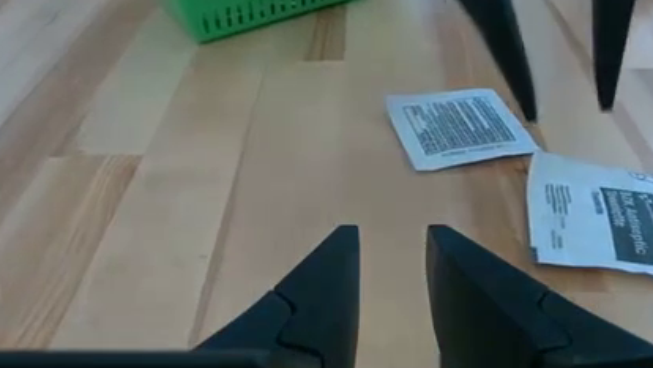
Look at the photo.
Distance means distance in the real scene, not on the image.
point-to-point distance the point at (x=57, y=13)–the point at (x=324, y=275): 14 inches
the point at (x=455, y=245) range from camera: 4 inches
the point at (x=95, y=247) depth value: 8 inches
the point at (x=324, y=275) vs the point at (x=226, y=112) farther: the point at (x=226, y=112)
distance camera to the point at (x=303, y=302): 3 inches
